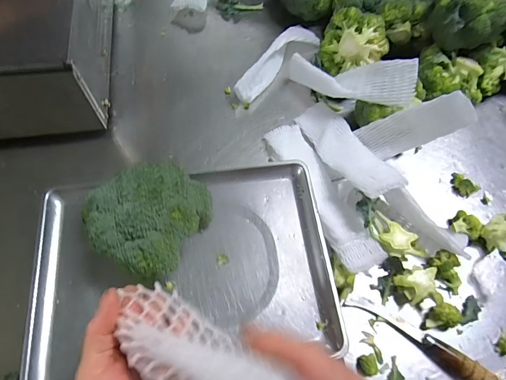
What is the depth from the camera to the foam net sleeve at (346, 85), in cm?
57.7
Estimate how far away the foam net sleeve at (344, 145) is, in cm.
55.8
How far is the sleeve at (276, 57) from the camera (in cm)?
66.1
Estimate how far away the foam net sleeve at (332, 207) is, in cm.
55.1
